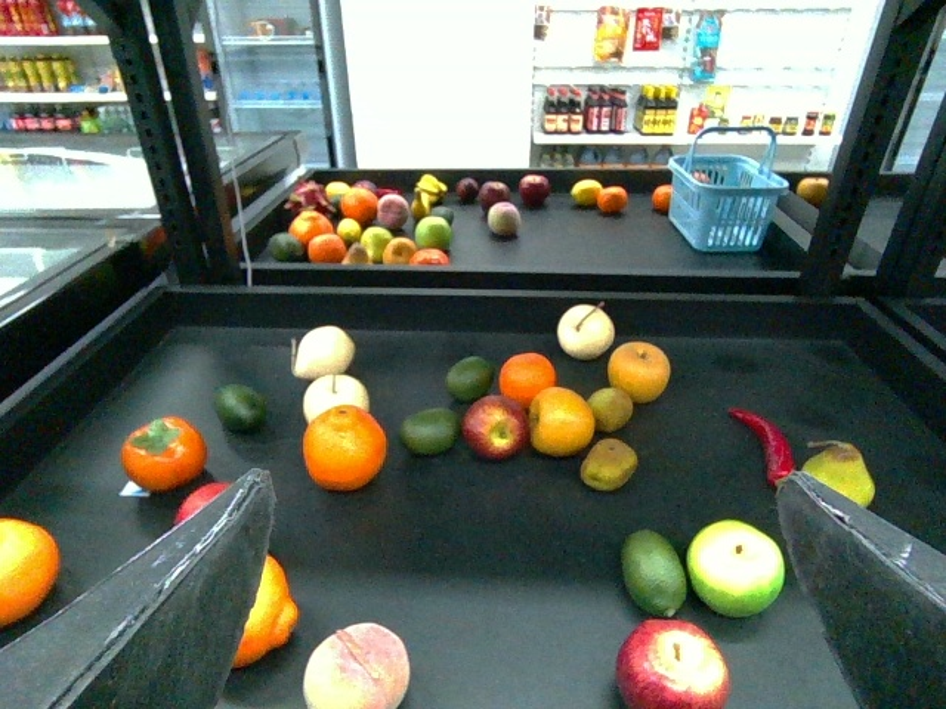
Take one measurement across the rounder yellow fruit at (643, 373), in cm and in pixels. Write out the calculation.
True size ~ 9.3 cm
Opposite edges: (612, 351), (665, 388)
Size in pixels = sqrt((665 - 612)**2 + (388 - 351)**2) = 65 px
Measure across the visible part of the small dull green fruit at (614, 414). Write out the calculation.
True size ~ 5.9 cm
Opposite edges: (605, 387), (619, 429)
Size in pixels = sqrt((619 - 605)**2 + (429 - 387)**2) = 44 px
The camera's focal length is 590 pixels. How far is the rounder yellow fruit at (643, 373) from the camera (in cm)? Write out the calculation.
Distance from the camera = focal length * true size / size in pixels = 590 * 9.3 / 65 = 84.4 cm
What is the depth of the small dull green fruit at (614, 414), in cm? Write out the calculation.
Distance from the camera = focal length * true size / size in pixels = 590 * 5.9 / 44 = 79.1 cm
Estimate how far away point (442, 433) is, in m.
0.74
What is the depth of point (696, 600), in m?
0.56
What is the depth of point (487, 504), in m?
0.68
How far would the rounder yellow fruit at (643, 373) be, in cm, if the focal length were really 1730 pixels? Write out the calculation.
Distance from the camera = focal length * true size / size in pixels = 1730 * 9.3 / 65 = 247.5 cm
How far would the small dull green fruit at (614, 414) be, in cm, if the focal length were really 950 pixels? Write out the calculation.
Distance from the camera = focal length * true size / size in pixels = 950 * 5.9 / 44 = 127.4 cm
